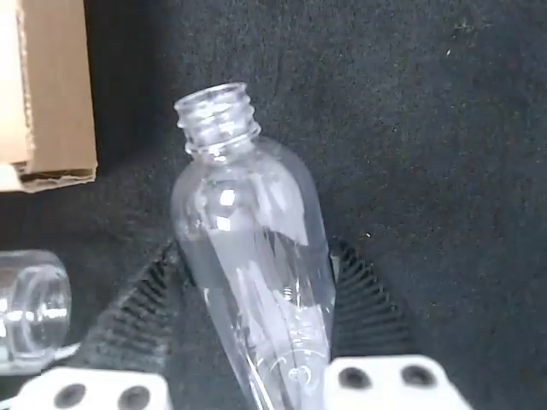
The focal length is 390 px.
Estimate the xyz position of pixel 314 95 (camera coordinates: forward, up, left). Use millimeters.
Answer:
(150, 41, -17)

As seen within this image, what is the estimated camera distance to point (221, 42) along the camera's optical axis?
14.7cm

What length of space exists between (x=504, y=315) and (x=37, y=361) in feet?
0.588

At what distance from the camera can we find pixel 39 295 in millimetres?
132

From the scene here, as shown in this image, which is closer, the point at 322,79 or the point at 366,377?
the point at 366,377

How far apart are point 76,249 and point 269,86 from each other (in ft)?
0.326

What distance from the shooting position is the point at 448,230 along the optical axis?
15.8cm

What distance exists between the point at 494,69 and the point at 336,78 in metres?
0.062

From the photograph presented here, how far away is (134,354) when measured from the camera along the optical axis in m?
0.086

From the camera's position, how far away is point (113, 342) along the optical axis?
3.45 inches

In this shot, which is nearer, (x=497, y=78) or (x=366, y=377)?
(x=366, y=377)

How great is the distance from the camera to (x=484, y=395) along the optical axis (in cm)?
16.6

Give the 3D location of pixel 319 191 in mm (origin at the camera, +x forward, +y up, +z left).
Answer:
(154, 4, -20)

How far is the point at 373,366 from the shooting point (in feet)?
0.259

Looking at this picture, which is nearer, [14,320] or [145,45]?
[14,320]

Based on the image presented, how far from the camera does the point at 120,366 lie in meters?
0.083

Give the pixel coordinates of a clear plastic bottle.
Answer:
(247, 238)
